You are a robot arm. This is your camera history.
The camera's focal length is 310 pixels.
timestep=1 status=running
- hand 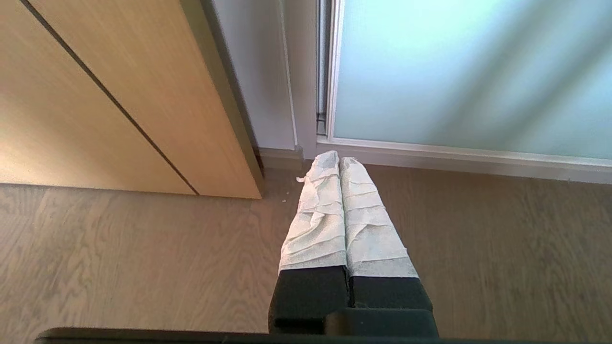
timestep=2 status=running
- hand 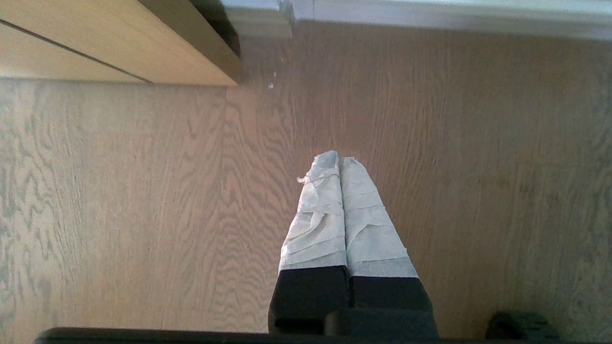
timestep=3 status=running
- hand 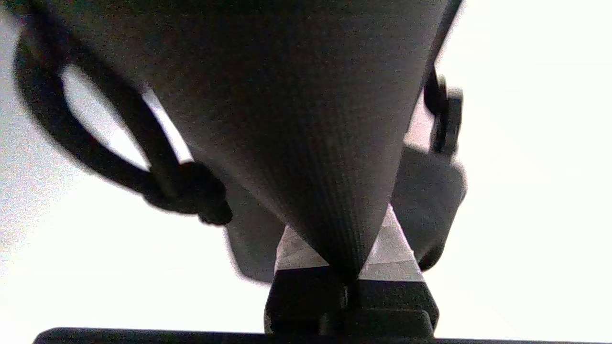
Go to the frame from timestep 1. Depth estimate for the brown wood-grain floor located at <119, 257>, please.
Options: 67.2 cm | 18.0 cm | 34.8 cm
67.2 cm
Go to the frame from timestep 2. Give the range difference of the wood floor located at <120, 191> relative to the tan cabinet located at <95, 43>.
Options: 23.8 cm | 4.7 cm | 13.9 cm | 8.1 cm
23.8 cm
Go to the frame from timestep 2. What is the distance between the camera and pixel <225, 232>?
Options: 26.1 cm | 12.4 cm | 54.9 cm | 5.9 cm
54.9 cm
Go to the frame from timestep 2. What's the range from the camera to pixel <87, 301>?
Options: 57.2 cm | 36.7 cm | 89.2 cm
57.2 cm
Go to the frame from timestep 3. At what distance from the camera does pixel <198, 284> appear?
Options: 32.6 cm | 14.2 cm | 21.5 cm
21.5 cm
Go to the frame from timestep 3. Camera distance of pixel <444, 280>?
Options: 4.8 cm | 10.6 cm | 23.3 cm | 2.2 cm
23.3 cm
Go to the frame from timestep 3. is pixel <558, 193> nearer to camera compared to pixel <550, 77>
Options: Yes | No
Yes
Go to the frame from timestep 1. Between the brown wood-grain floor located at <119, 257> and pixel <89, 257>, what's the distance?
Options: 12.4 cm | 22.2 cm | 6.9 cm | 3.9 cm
6.9 cm
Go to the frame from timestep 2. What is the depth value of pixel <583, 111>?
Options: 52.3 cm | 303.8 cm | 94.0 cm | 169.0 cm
52.3 cm
